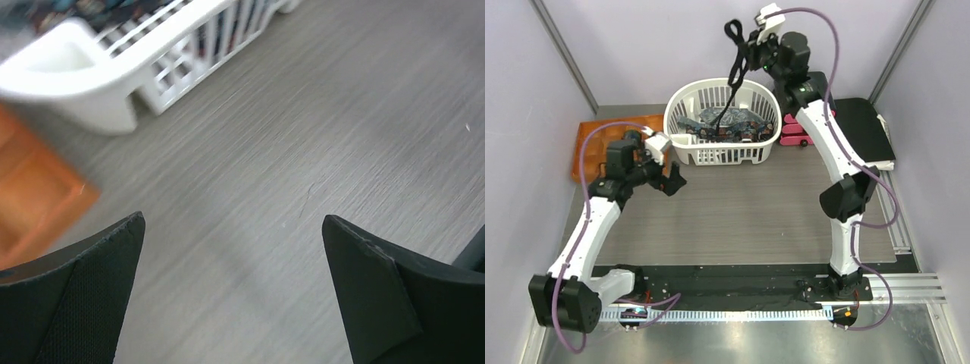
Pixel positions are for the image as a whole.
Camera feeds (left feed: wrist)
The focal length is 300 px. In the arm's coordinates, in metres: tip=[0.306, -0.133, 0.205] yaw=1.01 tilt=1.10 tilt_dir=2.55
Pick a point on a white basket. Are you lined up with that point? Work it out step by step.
White basket: at (68, 76)
Spot straight below the gripper: (228, 236)
Offset right in the image ≈ -0.117 m
Offset up in the image ≈ 0.105 m
Image right, in the arm's axes = (cos(yaw), sin(yaw)) = (cos(1.01), sin(1.01)) = (0.532, 0.847)
Image up, in the arm's axes = (-sin(yaw), cos(yaw)) = (-0.847, 0.532)
Move = offset right × image right + offset up × image up = -0.117 × (0.532, 0.847) + 0.105 × (-0.847, 0.532) = (-0.151, -0.043) m
New position = tip + move = (0.306, -0.133) + (-0.151, -0.043) = (0.155, -0.176) m
Length of the move = √((-0.151)² + (-0.043)²) = 0.157 m
Lined up (within 0.02 m)? 0.157 ≥ 0.02, so no
